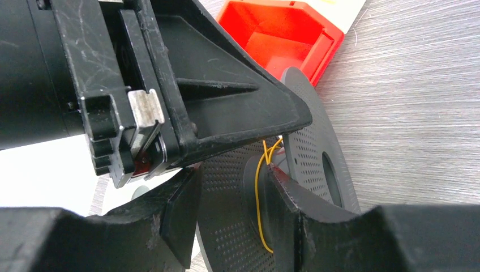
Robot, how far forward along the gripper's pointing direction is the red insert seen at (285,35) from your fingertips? 0.280 m
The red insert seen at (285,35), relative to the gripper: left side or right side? right
